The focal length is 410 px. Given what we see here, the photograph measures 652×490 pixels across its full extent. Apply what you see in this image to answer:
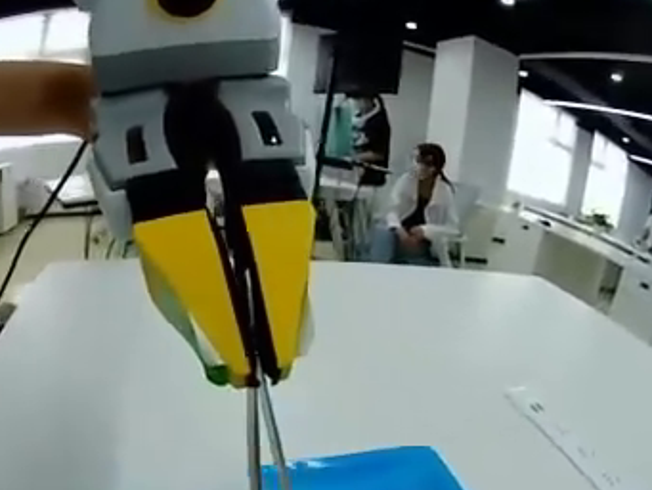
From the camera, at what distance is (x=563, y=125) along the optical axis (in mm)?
4866

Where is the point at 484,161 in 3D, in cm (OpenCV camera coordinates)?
(165.8, -93.0, 398.0)

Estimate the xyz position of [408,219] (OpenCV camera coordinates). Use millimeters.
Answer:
(486, -164, 2374)

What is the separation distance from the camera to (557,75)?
156.77 inches

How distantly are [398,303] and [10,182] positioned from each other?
4207 millimetres

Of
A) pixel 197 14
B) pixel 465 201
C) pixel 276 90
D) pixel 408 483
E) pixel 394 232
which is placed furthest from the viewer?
pixel 465 201

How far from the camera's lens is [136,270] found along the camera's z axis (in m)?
0.611

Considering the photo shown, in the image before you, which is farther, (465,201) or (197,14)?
(465,201)

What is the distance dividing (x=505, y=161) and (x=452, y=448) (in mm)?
4347

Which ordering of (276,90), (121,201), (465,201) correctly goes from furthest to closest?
(465,201) → (276,90) → (121,201)

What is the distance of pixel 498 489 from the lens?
0.874 feet

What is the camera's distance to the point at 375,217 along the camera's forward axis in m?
2.377

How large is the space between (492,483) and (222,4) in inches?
14.35

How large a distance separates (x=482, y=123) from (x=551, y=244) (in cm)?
166.4

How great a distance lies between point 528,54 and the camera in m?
3.714

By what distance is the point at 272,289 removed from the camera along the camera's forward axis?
0.331 ft

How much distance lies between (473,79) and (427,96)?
913 mm

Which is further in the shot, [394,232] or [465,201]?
[465,201]

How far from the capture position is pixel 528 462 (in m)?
0.302

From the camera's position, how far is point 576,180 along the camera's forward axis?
5114 millimetres

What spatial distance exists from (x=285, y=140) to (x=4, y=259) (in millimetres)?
3461

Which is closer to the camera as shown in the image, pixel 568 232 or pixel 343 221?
pixel 343 221

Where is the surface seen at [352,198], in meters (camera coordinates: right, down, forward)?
(0.153, -0.269, 2.293)
